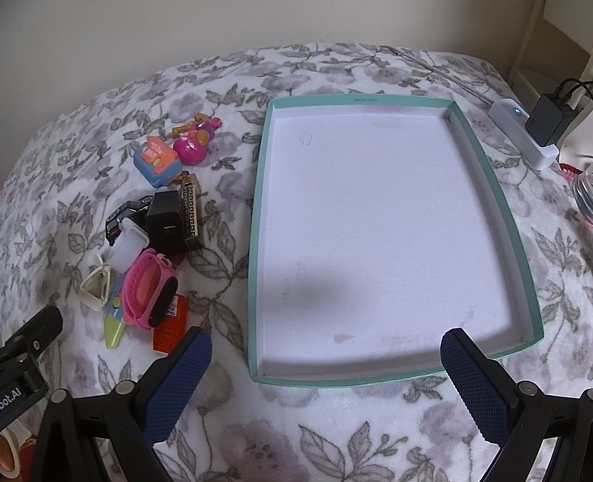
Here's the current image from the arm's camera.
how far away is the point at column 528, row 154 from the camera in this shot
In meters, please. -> About 0.253 meters
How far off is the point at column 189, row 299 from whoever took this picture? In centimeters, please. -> About 22.9 centimeters
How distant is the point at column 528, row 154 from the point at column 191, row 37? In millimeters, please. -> About 622 millimeters
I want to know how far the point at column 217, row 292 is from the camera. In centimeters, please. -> About 22.9 centimeters
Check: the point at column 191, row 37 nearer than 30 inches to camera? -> Yes
